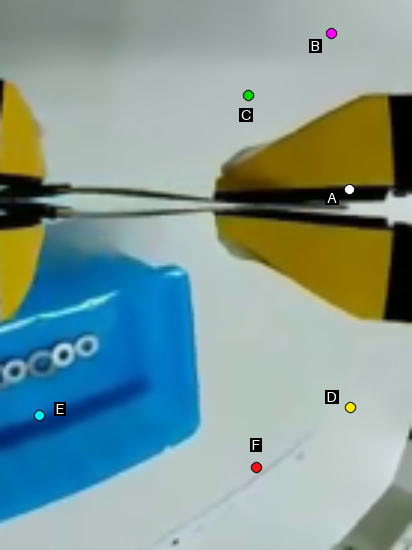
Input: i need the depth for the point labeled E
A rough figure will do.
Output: I'd estimate 24 cm.
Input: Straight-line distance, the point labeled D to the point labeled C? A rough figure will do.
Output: That's roughly 47 cm.
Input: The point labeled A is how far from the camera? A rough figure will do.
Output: The camera is 8 cm from the point labeled A.
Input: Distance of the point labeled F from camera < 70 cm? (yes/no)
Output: yes
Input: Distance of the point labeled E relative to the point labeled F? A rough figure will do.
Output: Somewhere around 29 cm.
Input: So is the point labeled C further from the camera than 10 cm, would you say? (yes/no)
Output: yes
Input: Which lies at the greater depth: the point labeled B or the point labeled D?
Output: Probably the point labeled D.
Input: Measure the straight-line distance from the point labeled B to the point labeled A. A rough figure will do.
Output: About 31 cm, straight-line.
